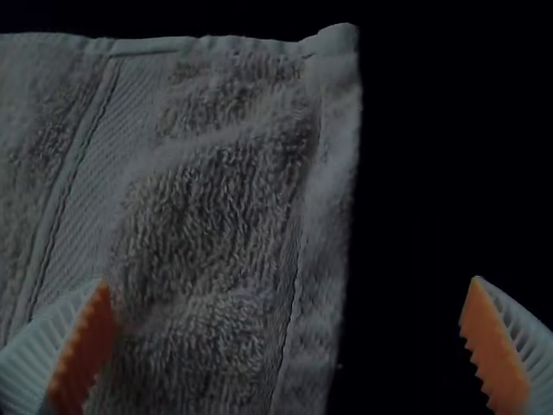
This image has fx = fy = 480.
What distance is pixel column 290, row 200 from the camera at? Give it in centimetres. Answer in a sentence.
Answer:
From the lens, pixel column 290, row 200 is about 13 cm away.
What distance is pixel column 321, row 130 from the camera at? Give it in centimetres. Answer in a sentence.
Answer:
From the lens, pixel column 321, row 130 is about 14 cm away.
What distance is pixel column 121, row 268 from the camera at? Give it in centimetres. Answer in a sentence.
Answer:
From the lens, pixel column 121, row 268 is about 12 cm away.
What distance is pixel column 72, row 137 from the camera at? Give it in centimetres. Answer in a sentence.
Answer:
From the lens, pixel column 72, row 137 is about 14 cm away.
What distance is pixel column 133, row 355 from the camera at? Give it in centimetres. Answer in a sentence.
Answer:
From the lens, pixel column 133, row 355 is about 11 cm away.
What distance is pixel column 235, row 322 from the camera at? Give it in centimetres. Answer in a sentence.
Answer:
From the lens, pixel column 235, row 322 is about 12 cm away.
